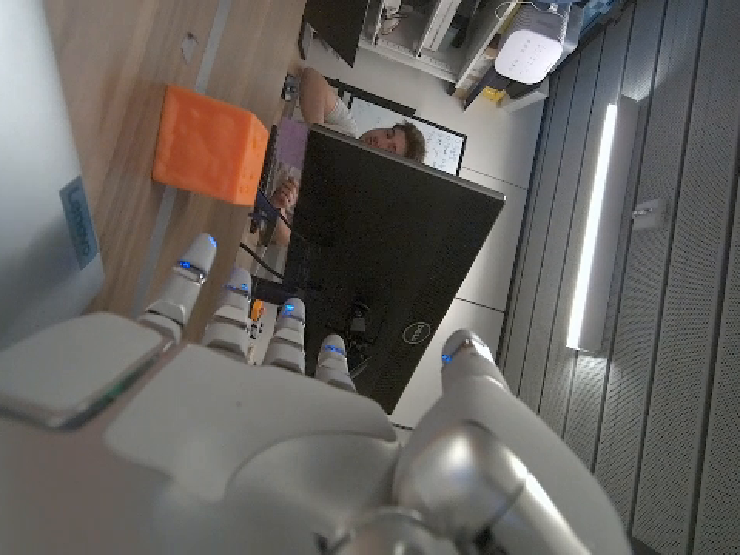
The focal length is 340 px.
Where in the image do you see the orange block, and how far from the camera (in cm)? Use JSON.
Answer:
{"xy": [211, 145], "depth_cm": 22.0}

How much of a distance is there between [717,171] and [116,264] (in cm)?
229.7

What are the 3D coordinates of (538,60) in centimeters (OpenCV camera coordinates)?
(126.8, -150.3, 265.0)

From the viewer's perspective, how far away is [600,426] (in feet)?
6.130

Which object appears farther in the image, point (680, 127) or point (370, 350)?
point (680, 127)

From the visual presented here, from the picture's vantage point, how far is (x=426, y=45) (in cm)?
317.1

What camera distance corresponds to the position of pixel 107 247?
181 millimetres

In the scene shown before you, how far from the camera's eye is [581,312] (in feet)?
6.649

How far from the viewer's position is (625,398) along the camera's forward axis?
5.804ft

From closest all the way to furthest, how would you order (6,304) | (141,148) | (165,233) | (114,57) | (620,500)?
(6,304)
(114,57)
(141,148)
(165,233)
(620,500)

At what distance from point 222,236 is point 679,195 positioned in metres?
2.254

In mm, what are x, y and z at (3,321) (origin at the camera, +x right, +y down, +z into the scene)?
(-120, 13, 110)

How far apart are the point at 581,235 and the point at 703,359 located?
1.179m

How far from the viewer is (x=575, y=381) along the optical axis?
212.3 cm

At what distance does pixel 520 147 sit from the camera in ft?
11.184

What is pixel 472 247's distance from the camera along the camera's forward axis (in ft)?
2.332

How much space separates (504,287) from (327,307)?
2.721m

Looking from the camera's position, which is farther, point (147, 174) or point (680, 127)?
point (680, 127)
